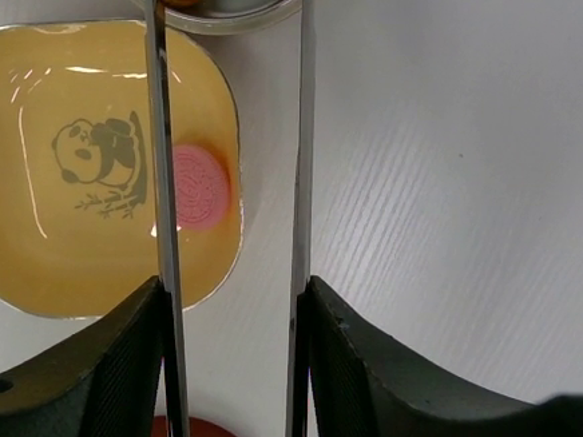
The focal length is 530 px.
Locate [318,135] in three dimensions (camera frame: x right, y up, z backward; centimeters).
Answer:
(1.4, 4.3, -27.5)

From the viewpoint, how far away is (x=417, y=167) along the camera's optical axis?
0.28m

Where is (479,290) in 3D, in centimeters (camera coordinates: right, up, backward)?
(10.6, -4.1, -30.7)

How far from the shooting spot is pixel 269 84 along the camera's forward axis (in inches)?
10.48

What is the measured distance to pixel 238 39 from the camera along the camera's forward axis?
0.850 ft

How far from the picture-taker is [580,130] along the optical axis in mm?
283

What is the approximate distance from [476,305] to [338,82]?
150mm

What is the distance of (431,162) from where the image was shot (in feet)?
0.93

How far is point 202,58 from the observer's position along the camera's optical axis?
224 mm

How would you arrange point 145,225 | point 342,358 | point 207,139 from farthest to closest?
point 145,225
point 207,139
point 342,358

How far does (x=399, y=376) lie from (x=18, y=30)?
219 mm

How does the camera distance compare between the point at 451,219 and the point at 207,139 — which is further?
the point at 451,219

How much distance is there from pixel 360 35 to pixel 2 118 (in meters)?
0.18

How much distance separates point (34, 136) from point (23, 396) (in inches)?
9.10

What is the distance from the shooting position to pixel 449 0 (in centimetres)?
26.1

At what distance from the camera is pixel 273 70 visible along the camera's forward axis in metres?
0.26

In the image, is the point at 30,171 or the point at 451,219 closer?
the point at 30,171

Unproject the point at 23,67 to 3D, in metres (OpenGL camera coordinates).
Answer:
(-0.127, 0.072, -0.237)

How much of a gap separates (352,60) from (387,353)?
0.20 m

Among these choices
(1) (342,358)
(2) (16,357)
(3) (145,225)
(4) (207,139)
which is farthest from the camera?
(2) (16,357)

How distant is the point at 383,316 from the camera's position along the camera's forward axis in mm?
308

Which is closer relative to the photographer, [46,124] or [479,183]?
[46,124]
